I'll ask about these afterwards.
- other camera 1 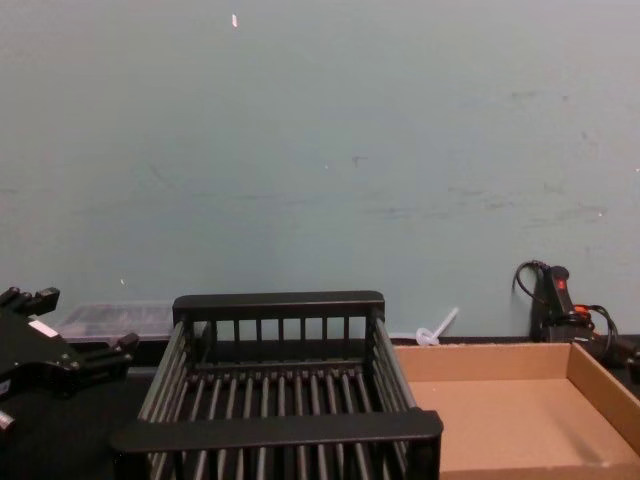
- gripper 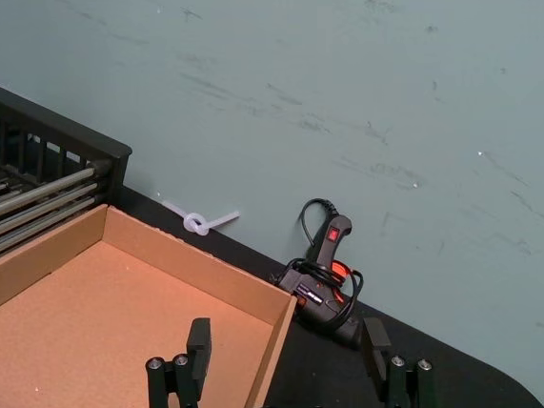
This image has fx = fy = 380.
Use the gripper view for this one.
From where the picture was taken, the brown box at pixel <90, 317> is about 28.3 centimetres away.
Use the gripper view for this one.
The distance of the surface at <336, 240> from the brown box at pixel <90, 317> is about 22.8 centimetres.
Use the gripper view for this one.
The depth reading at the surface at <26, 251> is 26.7 centimetres.
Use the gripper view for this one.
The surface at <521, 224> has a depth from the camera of 35.0 centimetres.
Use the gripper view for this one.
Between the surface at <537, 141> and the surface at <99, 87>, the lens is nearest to the surface at <537, 141>.
